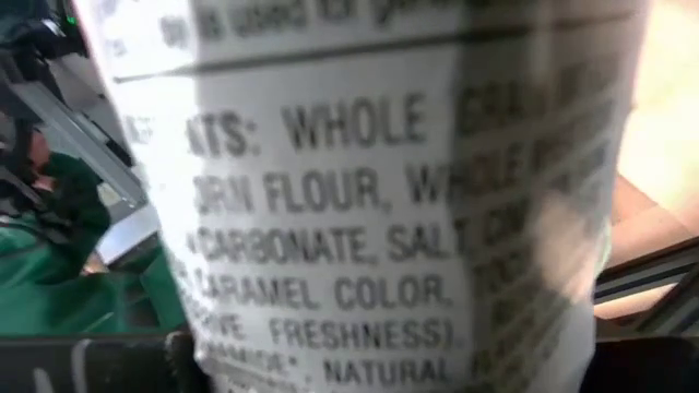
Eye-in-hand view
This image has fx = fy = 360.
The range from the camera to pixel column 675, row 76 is 0.235 meters.
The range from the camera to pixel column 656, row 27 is 0.227 meters.
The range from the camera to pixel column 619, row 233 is 0.313 meters.
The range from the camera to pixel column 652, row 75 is 0.241 meters.
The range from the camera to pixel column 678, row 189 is 0.271 meters.
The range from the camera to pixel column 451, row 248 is 0.051 meters.
